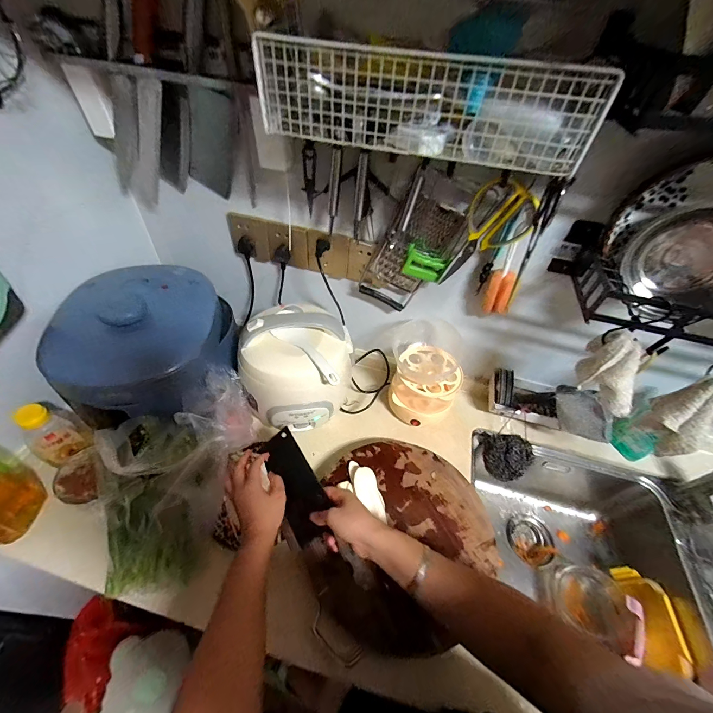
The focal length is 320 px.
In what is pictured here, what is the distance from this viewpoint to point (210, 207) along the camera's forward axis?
0.654 m

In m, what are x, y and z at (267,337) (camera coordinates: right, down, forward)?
(-0.167, -0.035, 0.609)

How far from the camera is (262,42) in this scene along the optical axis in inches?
13.04

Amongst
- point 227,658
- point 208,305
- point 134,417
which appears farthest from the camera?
point 208,305

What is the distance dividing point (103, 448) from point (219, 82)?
551 mm

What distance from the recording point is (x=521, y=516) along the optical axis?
32.02 inches

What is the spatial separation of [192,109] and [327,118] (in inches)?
12.57

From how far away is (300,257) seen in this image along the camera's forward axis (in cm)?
67.4

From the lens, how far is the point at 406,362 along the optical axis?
0.705 metres

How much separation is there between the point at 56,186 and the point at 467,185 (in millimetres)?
701

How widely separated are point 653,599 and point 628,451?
0.900 ft

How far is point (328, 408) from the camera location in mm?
633

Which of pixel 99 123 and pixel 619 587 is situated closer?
pixel 99 123

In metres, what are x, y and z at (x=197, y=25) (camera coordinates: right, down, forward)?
(-0.218, -0.454, 0.443)

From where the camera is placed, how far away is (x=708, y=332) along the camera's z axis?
16.99 inches

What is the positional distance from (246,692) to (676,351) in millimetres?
829

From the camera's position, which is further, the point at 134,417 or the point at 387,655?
the point at 134,417

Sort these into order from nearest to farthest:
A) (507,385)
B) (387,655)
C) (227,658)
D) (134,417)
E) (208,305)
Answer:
(227,658), (387,655), (134,417), (208,305), (507,385)

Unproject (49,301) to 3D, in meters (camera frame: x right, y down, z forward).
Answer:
(-0.563, -0.101, 0.592)

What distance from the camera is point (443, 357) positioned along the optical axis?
0.718 m

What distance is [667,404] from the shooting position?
1.701 ft

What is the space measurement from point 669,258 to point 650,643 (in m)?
0.678
